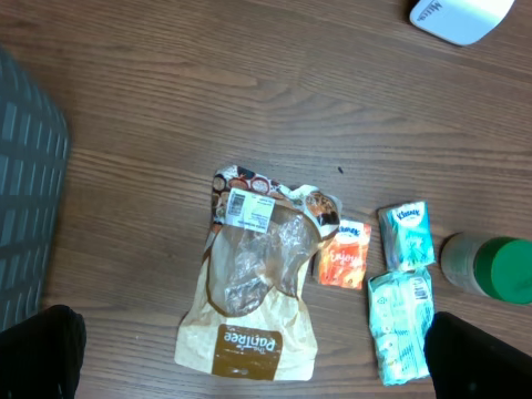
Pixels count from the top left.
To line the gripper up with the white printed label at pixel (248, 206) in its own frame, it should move 0.004m left and 0.101m down.
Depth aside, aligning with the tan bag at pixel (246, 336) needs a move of 0.006m left and 0.220m down.
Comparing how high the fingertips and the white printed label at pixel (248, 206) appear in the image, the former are lower.
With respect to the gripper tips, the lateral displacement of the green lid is 0.259m right.
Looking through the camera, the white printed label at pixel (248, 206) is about 0.379m away.
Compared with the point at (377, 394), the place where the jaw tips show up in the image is higher.
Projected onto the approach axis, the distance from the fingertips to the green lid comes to 0.220m.
